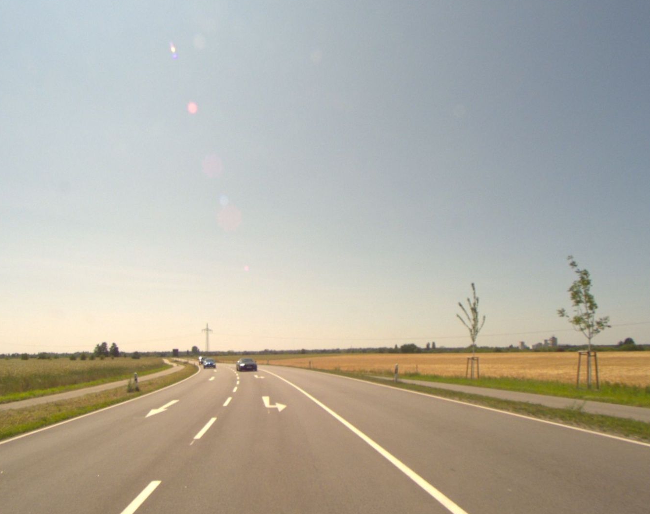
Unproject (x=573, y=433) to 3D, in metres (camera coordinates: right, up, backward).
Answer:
(4.93, -3.53, -8.90)

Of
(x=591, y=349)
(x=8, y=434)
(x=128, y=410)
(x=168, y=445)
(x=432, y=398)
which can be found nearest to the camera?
(x=168, y=445)

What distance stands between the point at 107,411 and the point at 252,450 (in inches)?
353

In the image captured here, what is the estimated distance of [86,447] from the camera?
25.3ft

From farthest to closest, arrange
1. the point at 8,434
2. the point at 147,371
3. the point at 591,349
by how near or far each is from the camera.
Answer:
the point at 147,371 → the point at 591,349 → the point at 8,434

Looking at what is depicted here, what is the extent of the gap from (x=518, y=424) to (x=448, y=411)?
2395 millimetres

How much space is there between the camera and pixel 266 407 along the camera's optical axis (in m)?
13.7

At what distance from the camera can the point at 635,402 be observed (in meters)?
16.6

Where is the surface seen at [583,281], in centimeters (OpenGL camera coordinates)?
(1118, -128, -2112)

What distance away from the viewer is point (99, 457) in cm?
693

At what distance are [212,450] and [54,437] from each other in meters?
4.53

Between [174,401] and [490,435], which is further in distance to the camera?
[174,401]

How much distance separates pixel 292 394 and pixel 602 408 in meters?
11.1

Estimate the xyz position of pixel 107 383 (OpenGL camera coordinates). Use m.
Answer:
(-16.38, -9.21, -30.59)

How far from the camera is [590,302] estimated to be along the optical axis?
2020cm

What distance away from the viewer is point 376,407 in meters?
13.5

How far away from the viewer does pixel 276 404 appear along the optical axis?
1468cm

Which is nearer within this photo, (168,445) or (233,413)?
(168,445)

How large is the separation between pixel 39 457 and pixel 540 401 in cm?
1660

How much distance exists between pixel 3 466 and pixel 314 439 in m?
5.62

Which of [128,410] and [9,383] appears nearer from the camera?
[128,410]

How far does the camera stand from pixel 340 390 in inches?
787

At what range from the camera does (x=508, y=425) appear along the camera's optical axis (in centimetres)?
984
